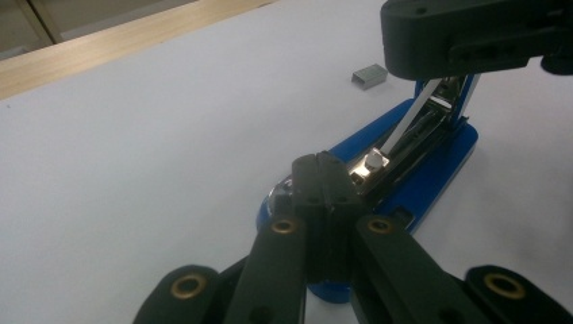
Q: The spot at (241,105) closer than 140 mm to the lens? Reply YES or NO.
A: NO
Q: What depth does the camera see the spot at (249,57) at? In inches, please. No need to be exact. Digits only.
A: 9
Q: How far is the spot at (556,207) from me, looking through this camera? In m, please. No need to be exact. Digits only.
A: 0.15
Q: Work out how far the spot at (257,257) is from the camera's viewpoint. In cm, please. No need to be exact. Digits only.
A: 6
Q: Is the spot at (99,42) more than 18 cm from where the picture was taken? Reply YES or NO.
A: YES
